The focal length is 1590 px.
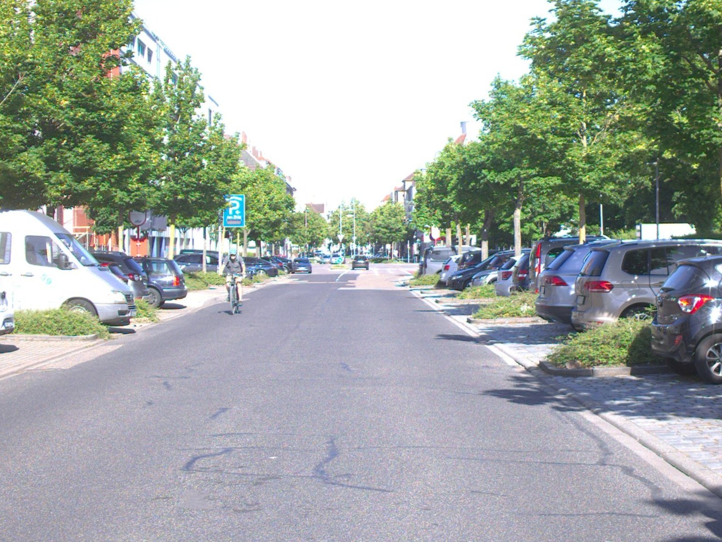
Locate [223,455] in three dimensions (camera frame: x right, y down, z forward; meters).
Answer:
(-1.04, 1.39, 12.13)

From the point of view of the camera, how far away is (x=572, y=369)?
2005cm

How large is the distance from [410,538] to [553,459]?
141 inches

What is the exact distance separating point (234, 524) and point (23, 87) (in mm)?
28036

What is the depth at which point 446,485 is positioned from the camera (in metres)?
10.5

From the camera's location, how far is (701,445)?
12.6 meters

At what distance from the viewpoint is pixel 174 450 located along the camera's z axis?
1235 centimetres

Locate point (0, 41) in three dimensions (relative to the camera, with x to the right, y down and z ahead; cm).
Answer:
(-672, -424, 2976)

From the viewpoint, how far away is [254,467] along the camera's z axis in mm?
11576

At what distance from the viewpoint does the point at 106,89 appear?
1417 inches

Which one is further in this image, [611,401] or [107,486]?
[611,401]

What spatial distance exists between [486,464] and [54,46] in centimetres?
2614

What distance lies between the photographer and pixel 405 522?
9.18 m

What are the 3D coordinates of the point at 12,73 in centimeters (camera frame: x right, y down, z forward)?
(-640, -360, 2937)

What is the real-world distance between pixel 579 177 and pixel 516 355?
1124 cm

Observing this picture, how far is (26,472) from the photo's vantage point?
1133cm

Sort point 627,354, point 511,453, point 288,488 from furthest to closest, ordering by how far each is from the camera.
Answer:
1. point 627,354
2. point 511,453
3. point 288,488

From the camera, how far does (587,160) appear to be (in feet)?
110

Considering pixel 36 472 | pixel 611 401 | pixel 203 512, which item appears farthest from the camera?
pixel 611 401

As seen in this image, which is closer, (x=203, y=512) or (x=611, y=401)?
(x=203, y=512)

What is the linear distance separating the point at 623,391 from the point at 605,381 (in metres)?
1.50

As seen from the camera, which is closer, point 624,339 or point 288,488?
point 288,488

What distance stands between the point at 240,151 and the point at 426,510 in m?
52.4
